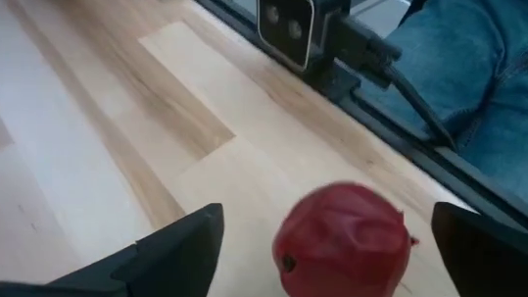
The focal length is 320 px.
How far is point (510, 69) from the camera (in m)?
0.40
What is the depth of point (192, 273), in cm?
8.2
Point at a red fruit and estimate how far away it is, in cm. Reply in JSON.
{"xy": [343, 251], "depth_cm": 9.5}
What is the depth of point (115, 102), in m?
0.18
